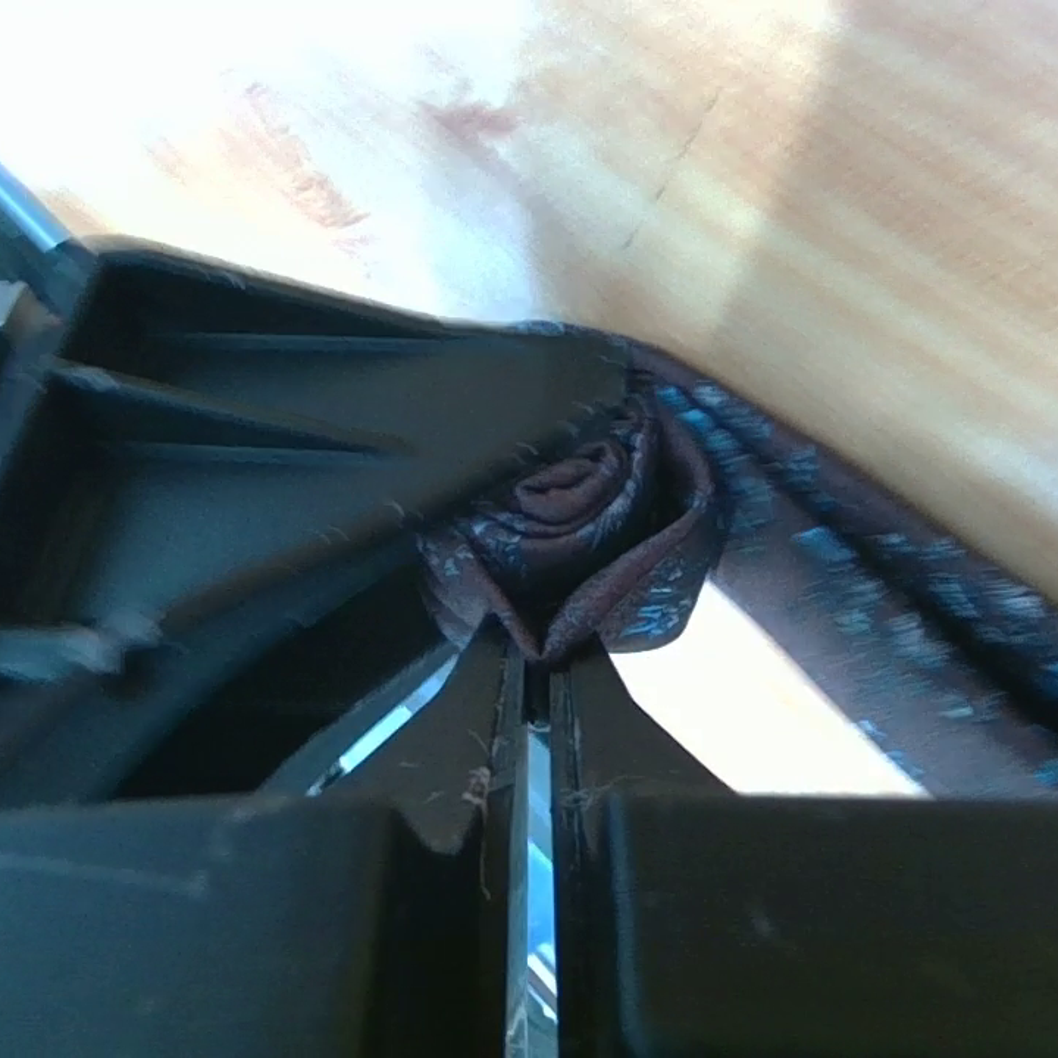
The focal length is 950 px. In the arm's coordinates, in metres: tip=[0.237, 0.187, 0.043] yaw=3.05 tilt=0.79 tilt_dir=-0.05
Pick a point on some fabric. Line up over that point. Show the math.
Fabric: pixel (983, 688)
Going straight down, the gripper lands at: (695, 507)
Offset right in the picture ≈ 0.054 m
Offset up in the picture ≈ 0.016 m, after correcting for the viewing angle (in raw pixels, the point is below the landing spot)
Picture right, in the arm's axes = (cos(yaw), sin(yaw)) = (cos(3.05), sin(3.05)) = (-0.996, 0.091)
Picture up, in the arm's axes = (-sin(yaw), cos(yaw)) = (-0.091, -0.996)
Move = offset right × picture right + offset up × picture up = 0.054 × (-0.996, 0.091) + 0.016 × (-0.091, -0.996) = (-0.055, -0.011) m
Goal = tip + move = (0.237, 0.187) + (-0.055, -0.011) = (0.182, 0.176) m
Distance to move = √((-0.055)² + (-0.011)²) = 0.056 m
Lined up before moving (within 0.02 m)? 0.056 ≥ 0.02, so no
